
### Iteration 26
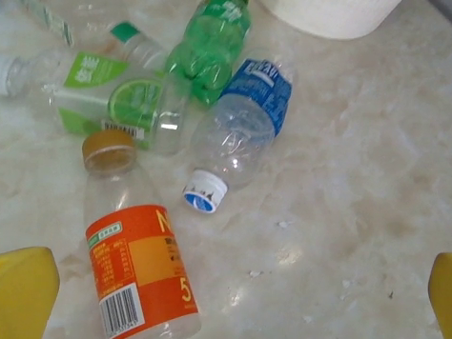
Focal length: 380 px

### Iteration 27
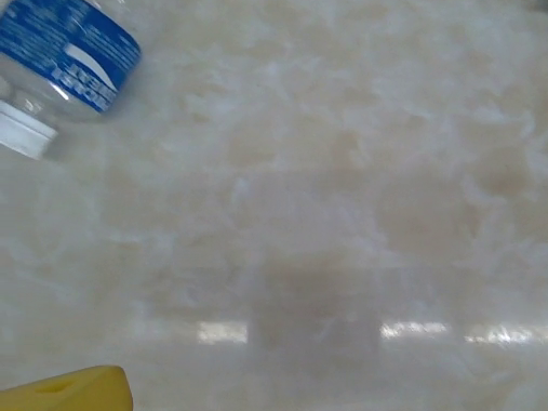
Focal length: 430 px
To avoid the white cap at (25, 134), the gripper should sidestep right.
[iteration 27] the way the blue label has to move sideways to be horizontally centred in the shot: right.
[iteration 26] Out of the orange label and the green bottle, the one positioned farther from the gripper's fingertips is the green bottle.
